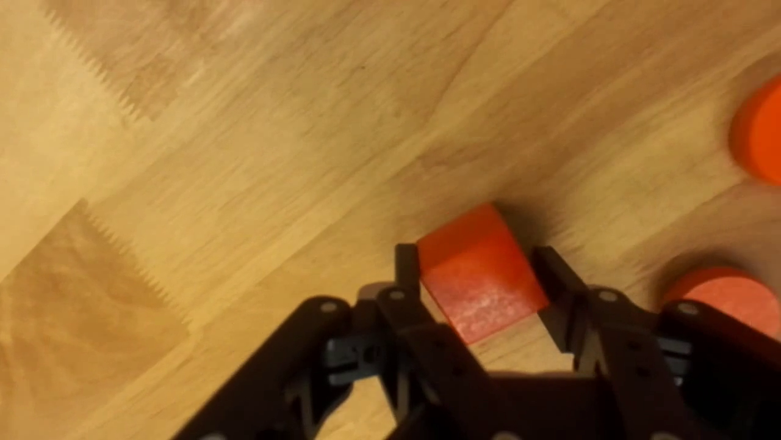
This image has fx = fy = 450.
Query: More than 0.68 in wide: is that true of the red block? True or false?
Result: true
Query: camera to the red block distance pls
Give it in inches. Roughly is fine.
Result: about 6 in
